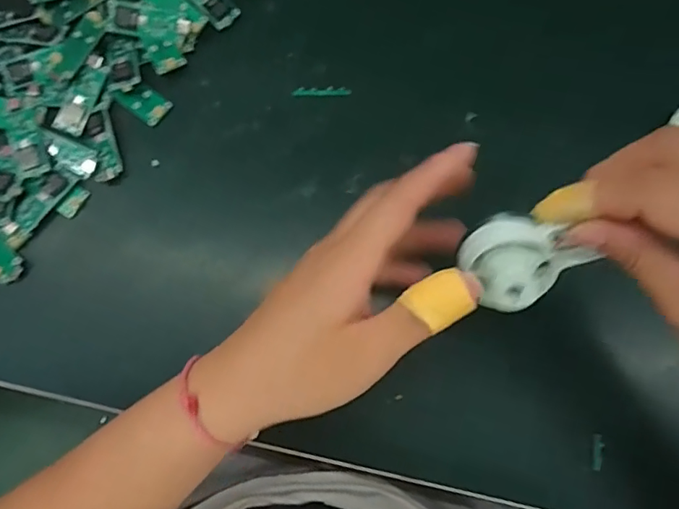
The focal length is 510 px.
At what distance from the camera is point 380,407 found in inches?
17.82

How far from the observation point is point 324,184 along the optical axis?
32.5 centimetres

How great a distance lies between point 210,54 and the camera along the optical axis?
0.337 m

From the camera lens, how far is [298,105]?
1.091 ft

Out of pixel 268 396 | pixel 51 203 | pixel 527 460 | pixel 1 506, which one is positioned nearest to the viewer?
pixel 268 396

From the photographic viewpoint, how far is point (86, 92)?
0.319 meters

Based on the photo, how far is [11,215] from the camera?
30.5 cm

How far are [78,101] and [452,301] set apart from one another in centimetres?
26.7

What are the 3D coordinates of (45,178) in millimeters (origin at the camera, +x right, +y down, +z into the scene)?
(-182, -47, 311)

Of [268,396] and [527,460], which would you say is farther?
[527,460]

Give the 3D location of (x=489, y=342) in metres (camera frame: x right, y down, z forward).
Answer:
(0.130, 0.076, 0.449)

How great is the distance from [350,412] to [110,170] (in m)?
0.280

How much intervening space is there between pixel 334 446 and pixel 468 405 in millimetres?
121

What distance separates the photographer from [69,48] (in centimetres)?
31.6

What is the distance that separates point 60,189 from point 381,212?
0.214 m

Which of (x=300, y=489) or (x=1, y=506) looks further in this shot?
(x=300, y=489)

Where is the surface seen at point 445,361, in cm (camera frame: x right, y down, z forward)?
(9.3, 9.5, 45.6)

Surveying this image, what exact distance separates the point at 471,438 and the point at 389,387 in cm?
7.9

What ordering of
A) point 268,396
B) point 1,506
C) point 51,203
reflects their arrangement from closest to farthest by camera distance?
point 268,396 → point 1,506 → point 51,203

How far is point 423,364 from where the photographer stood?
0.459 metres

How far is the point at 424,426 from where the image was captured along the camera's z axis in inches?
17.55

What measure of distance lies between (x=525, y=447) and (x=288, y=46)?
355 mm

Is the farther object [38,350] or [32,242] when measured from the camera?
[38,350]
